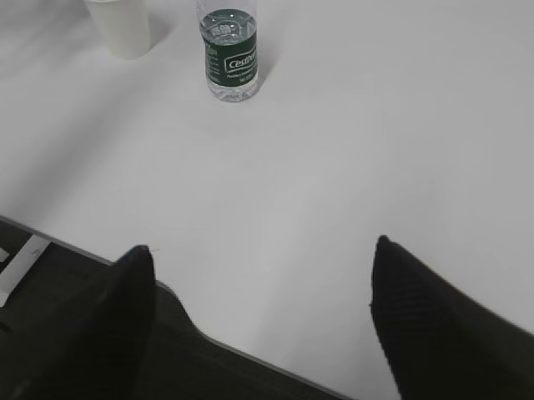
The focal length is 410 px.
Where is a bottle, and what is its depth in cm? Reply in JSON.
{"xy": [229, 27], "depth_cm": 39.4}
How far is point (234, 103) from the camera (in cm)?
46.5
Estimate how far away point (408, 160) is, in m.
0.414
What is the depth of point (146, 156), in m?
0.422
